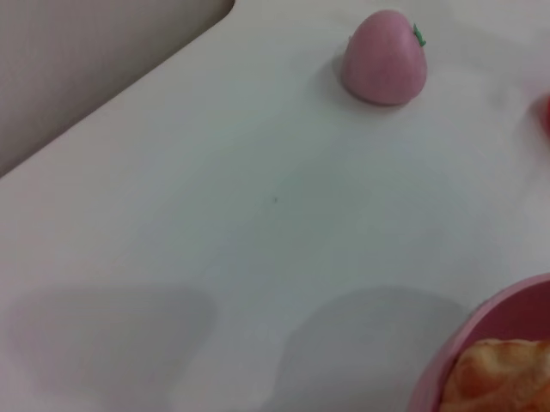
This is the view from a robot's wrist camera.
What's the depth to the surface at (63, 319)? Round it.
approx. 11 in
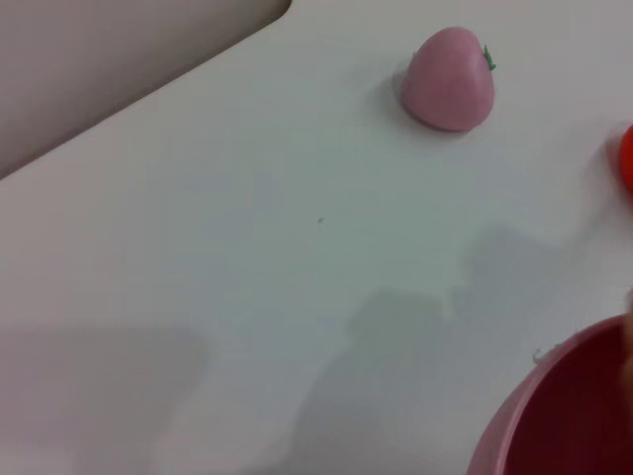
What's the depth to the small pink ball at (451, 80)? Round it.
approx. 15 in
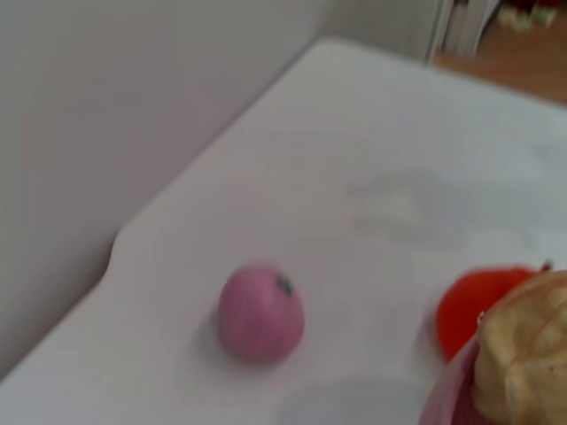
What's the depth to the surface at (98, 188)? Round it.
approx. 17 in
